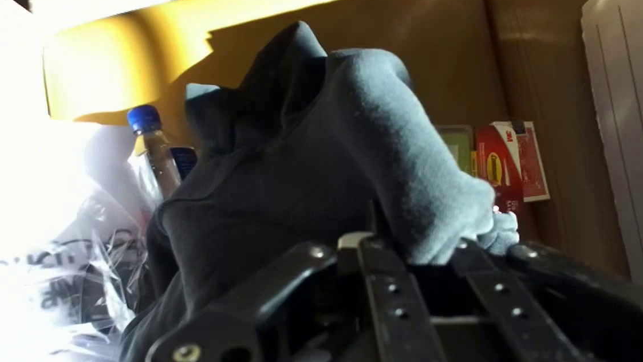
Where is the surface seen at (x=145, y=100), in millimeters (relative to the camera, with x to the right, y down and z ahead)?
(-219, -100, 524)

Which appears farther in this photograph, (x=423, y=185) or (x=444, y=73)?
(x=444, y=73)

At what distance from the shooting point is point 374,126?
144mm

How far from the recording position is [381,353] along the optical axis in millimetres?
77

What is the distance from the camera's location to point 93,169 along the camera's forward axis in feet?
1.392

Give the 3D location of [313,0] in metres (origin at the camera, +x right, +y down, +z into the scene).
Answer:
(-0.010, -0.223, 0.523)

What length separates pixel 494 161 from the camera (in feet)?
1.584

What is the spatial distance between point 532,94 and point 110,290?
49.0cm

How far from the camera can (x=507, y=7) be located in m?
0.522

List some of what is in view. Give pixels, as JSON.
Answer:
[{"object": "black jersey", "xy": [273, 193]}]

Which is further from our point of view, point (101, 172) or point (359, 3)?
point (359, 3)

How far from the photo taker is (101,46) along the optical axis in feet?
1.819

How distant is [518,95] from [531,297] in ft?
1.563

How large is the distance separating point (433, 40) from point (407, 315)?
48.6 cm

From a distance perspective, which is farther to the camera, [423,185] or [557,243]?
[557,243]

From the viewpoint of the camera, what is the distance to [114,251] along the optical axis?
36.1 centimetres

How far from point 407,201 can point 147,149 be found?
1.254 ft

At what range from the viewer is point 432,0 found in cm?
52.4
